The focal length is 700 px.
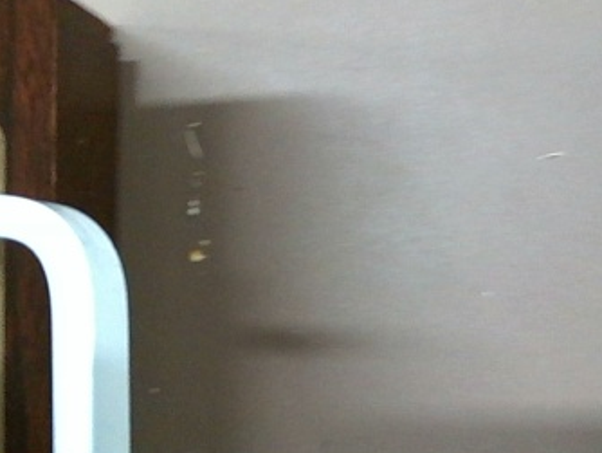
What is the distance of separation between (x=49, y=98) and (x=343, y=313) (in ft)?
0.43

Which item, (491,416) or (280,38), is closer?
(491,416)

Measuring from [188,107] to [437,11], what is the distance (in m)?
0.10

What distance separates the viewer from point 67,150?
25.8 centimetres

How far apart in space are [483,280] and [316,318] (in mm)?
65

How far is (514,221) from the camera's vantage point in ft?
0.81

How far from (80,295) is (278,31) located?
0.18 meters

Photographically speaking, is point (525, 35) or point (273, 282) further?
point (273, 282)

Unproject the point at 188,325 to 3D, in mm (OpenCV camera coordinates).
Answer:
(-44, 39, 280)

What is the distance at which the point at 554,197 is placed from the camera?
0.800 feet

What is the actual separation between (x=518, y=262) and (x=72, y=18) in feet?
0.60

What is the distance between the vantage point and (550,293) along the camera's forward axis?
243mm

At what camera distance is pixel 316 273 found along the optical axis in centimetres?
26.7

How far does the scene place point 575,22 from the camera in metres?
0.24

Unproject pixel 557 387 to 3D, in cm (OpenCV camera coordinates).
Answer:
(9.2, 5.8, 24.1)

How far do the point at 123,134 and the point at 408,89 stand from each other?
0.381ft

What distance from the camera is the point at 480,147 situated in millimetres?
252

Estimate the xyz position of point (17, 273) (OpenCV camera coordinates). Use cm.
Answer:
(-6.1, 1.0, 15.8)

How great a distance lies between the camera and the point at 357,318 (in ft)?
0.86

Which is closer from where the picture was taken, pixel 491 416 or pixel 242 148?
pixel 491 416

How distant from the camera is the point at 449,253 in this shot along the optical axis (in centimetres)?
25.4
